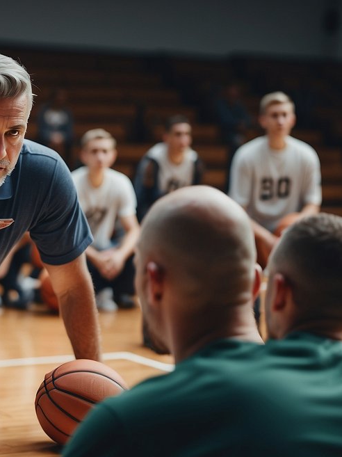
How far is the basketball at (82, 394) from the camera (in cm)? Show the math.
Opposite edges: (43, 430), (111, 368)
Actual span ≈ 30.8 cm
Span in the image = √((111 − 43)² + (430 − 368)²) = 92 px
Focal length ≈ 850 px
Depth = focal length × actual span / span in the image = 850 × 30.8 / 92 = 284.6 cm
